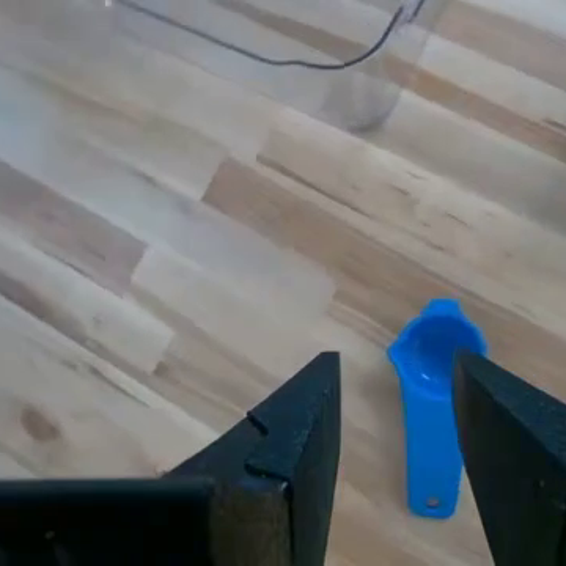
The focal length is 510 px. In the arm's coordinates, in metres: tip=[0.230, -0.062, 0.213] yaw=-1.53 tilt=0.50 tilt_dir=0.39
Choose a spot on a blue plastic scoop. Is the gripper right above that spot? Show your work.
Blue plastic scoop: pixel (441, 335)
Going straight down, the gripper lands at: (433, 352)
Offset right in the picture ~ 0.004 m
Offset up in the picture ~ 0.011 m
Picture right, in the arm's axes = (cos(yaw), sin(yaw)) = (cos(-1.53), sin(-1.53)) = (0.041, -0.999)
Picture up, in the arm's axes = (-sin(yaw), cos(yaw)) = (0.999, 0.041)
Move = offset right * picture right + offset up * picture up = 0.004 * (0.041, -0.999) + 0.011 * (0.999, 0.041) = (0.011, -0.004) m
Goal = tip + move = (0.230, -0.062) + (0.011, -0.004) = (0.241, -0.066) m
Length of the move = sqrt(0.011**2 + (-0.004)**2) = 0.012 m
Lined up (within 0.02 m)? 0.012 < 0.02, so yes
